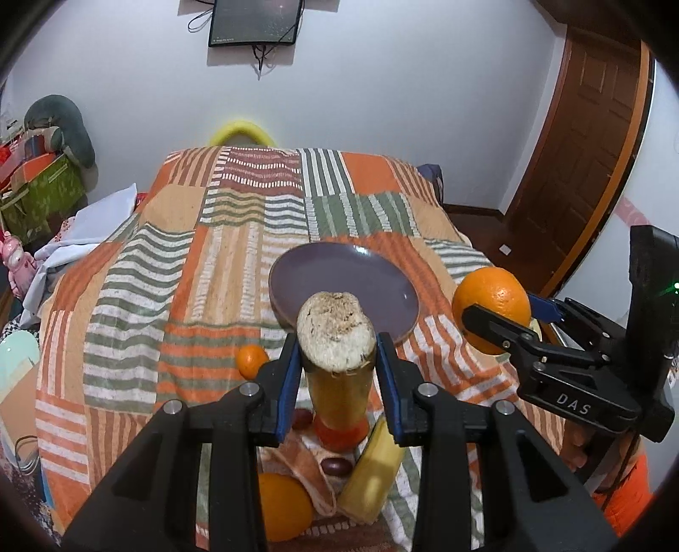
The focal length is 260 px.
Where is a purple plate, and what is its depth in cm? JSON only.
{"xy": [310, 269], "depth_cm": 35.5}
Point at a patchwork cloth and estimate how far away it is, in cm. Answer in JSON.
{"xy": [149, 321], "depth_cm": 23.6}
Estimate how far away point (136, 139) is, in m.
0.901
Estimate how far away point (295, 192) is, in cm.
50.3
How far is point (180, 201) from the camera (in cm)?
40.0
